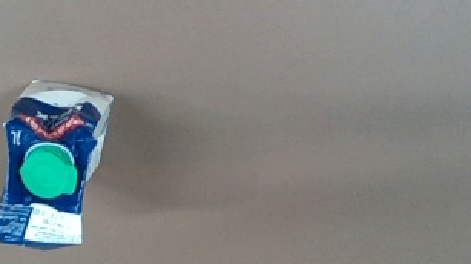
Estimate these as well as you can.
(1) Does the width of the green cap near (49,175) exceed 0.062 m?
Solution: no
